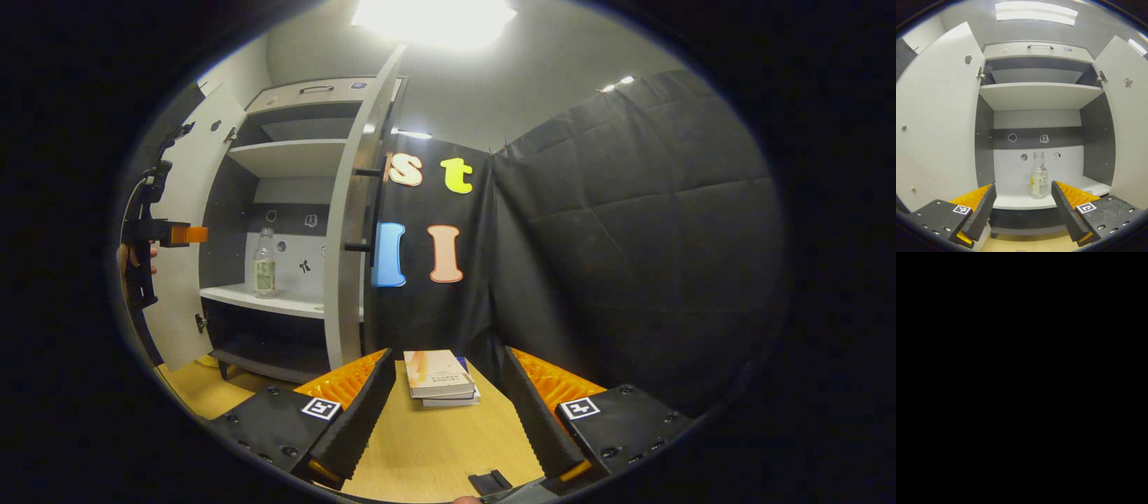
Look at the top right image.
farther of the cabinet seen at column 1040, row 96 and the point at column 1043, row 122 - the point at column 1043, row 122
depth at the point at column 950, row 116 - 208 mm
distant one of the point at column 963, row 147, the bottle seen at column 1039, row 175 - the bottle seen at column 1039, row 175
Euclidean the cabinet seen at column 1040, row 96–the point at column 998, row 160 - 426 mm
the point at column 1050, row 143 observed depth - 590 mm
